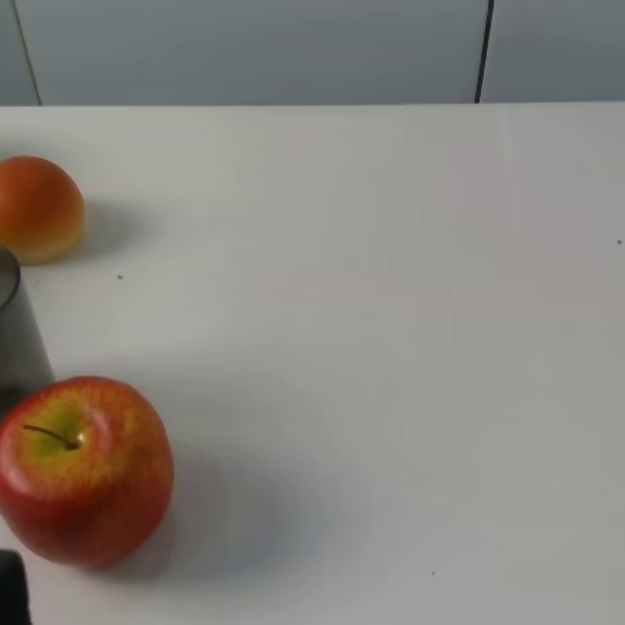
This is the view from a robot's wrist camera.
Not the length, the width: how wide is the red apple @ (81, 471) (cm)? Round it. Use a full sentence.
The span of the red apple @ (81, 471) from edge to edge is 7 cm.
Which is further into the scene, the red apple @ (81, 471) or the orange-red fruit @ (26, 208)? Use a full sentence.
Of the red apple @ (81, 471) and the orange-red fruit @ (26, 208), the camera is farther from the orange-red fruit.
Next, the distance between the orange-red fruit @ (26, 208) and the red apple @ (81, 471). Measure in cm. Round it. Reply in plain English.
Straight-line distance, the orange-red fruit @ (26, 208) to the red apple @ (81, 471): 22 cm.
